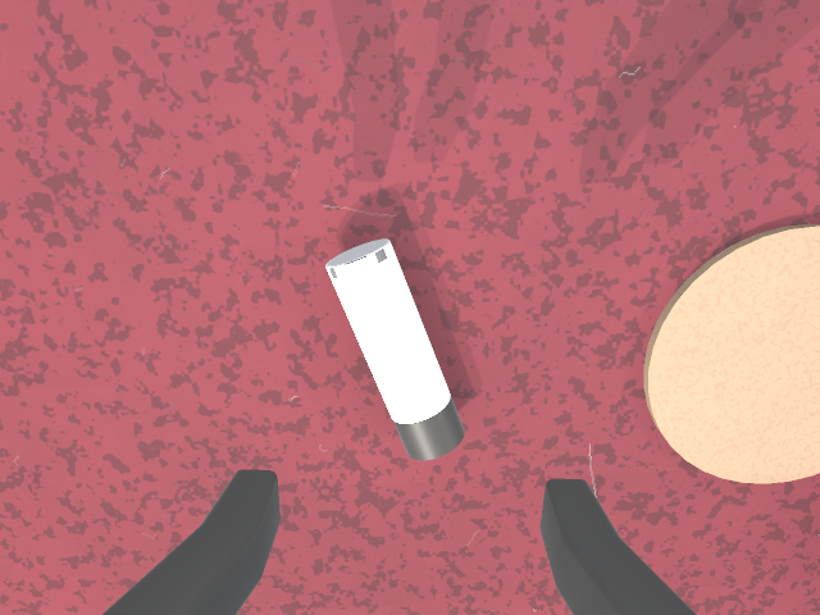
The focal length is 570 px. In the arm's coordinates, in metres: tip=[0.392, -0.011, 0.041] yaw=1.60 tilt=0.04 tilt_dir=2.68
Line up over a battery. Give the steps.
Battery: pixel (396, 349)
Going straight down, the gripper lands at: (410, 381)
Offset right in the image ≈ -0.004 m
Offset up in the image ≈ 0.010 m
Image right, in the arm's axes = (cos(yaw), sin(yaw)) = (cos(1.60), sin(1.60)) = (-0.029, 1.000)
Image up, in the arm's axes = (-sin(yaw), cos(yaw)) = (-1.000, -0.029)
Move = offset right × image right + offset up × image up = -0.004 × (-0.029, 1.000) + 0.010 × (-1.000, -0.029) = (-0.010, -0.004) m
New position = tip + move = (0.392, -0.011) + (-0.010, -0.004) = (0.382, -0.015) m
Distance to move = √((-0.010)² + (-0.004)²) = 0.011 m
Lined up already (within 0.02 m)? 0.011 < 0.02, so yes
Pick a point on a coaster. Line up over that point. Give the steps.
Coaster: pixel (743, 360)
Going straight down, the gripper lands at: (410, 381)
Offset right in the image ≈ 0.112 m
Offset up in the image ≈ 0.002 m
Image right, in the arm's axes = (cos(yaw), sin(yaw)) = (cos(1.60), sin(1.60)) = (-0.029, 1.000)
Image up, in the arm's axes = (-sin(yaw), cos(yaw)) = (-1.000, -0.029)
Move = offset right × image right + offset up × image up = 0.112 × (-0.029, 1.000) + 0.002 × (-1.000, -0.029) = (-0.005, 0.112) m
New position = tip + move = (0.392, -0.011) + (-0.005, 0.112) = (0.387, 0.101) m
Distance to move = √((-0.005)² + 0.112²) = 0.112 m
Lined up already (within 0.02 m)? 0.112 ≥ 0.02, so no
